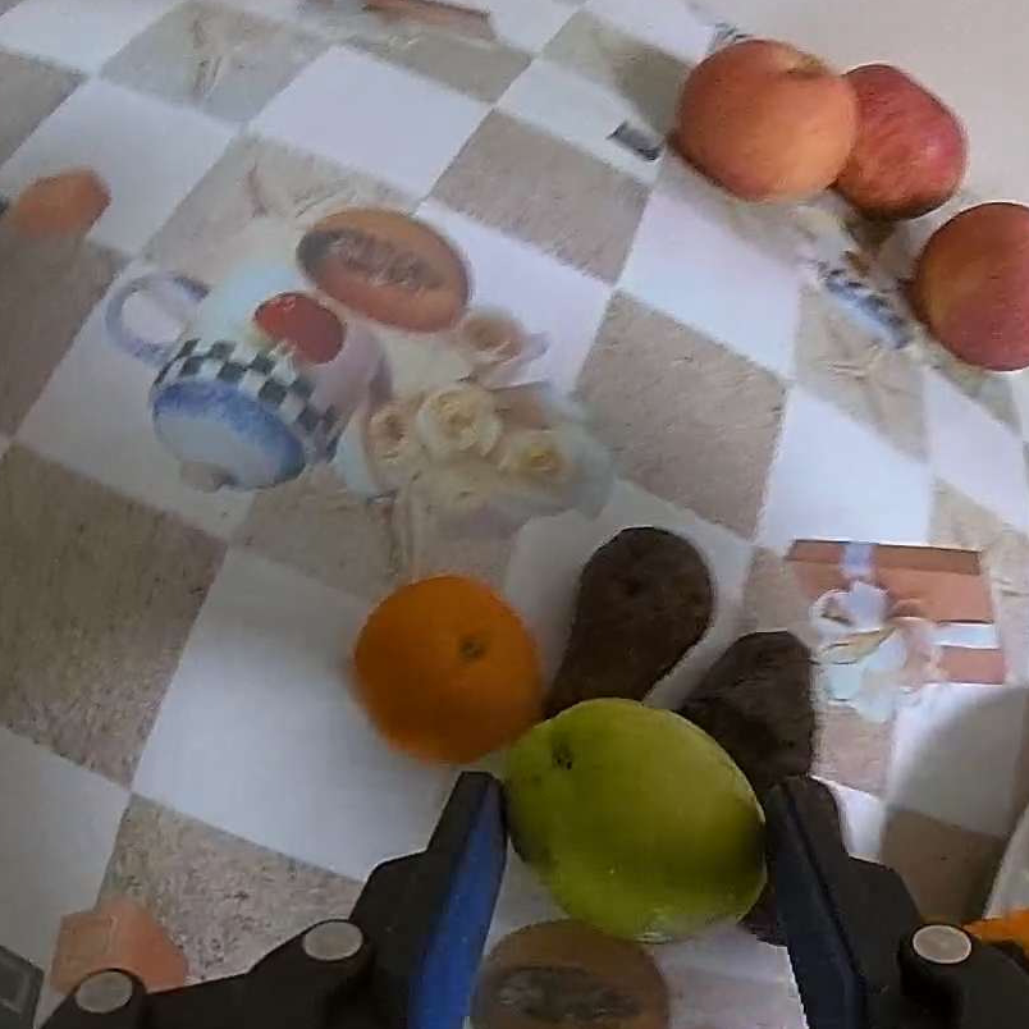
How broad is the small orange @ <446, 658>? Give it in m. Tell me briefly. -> The width of the small orange @ <446, 658> is 0.037 metres.
